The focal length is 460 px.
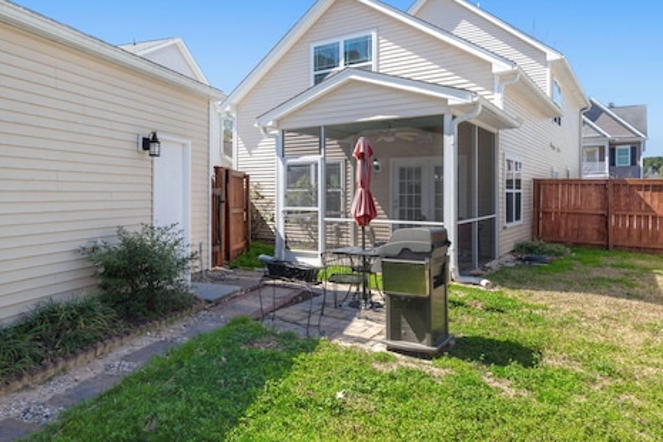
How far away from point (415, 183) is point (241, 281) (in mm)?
5697

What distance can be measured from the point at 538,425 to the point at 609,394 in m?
1.04

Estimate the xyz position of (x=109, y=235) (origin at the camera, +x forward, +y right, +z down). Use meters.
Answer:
(5.98, -3.03, 0.20)

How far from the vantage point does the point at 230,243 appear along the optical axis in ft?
33.1

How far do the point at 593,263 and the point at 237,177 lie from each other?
8.40m

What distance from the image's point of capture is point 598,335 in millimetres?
5660

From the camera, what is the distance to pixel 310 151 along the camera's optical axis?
1089 cm

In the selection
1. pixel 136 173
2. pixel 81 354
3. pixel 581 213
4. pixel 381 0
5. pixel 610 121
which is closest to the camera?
pixel 81 354

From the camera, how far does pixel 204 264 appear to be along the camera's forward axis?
27.6 ft

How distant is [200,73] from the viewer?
18.1 metres

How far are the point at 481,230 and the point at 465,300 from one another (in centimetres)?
492

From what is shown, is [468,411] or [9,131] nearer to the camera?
[468,411]

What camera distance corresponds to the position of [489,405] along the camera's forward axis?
3631 millimetres

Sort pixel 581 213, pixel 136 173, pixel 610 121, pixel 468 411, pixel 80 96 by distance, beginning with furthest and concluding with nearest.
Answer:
1. pixel 610 121
2. pixel 581 213
3. pixel 136 173
4. pixel 80 96
5. pixel 468 411

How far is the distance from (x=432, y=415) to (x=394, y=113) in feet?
19.7

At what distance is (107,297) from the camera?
5.56 metres

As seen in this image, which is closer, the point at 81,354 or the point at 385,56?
the point at 81,354

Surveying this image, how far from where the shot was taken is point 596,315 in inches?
259

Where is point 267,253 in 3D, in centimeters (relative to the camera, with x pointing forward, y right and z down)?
(1141, -163, 79)

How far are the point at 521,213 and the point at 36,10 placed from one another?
479 inches

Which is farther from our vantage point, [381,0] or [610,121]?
[610,121]

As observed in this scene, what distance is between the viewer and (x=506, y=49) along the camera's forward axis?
1445 centimetres

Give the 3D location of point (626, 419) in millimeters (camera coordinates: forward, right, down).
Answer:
(3577, 2065, 1397)
